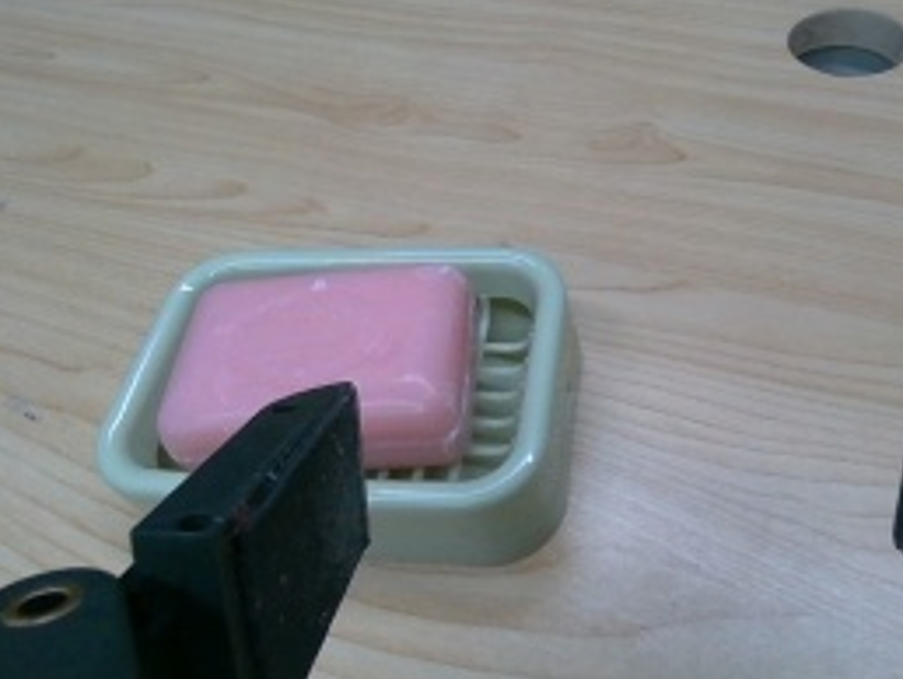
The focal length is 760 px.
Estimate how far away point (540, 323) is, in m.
0.205
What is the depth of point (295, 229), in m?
0.286
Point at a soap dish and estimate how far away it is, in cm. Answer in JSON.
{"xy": [463, 516], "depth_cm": 18.0}
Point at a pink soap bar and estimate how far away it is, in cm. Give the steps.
Pixel: (372, 327)
Endpoints: (173, 367), (470, 367)
Span in the image = 470 - 173 = 297 px
Physical span ≈ 7.8 cm
Distance from the camera = focal length × physical span / span in the image = 760 × 7.8 / 297 = 20.0 cm
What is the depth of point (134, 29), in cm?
38.4
